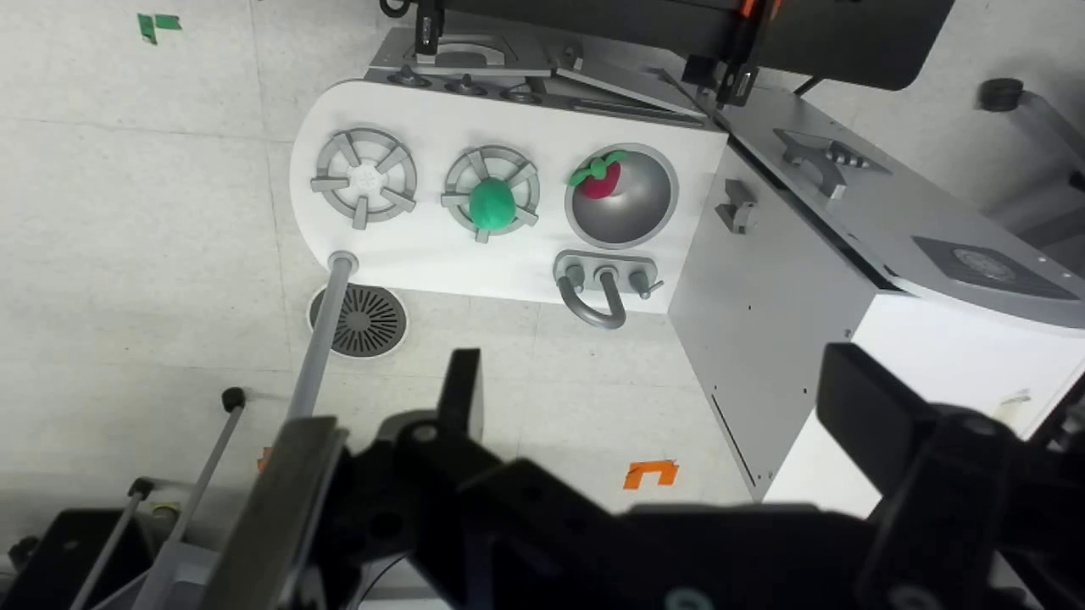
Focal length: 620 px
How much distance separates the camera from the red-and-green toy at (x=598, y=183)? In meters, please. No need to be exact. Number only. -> 0.88
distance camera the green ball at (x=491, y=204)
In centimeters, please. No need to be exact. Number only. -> 82
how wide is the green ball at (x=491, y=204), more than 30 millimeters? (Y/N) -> Y
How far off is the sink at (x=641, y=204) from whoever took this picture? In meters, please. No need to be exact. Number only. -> 0.91
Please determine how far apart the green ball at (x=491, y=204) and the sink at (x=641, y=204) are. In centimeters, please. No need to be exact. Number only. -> 23
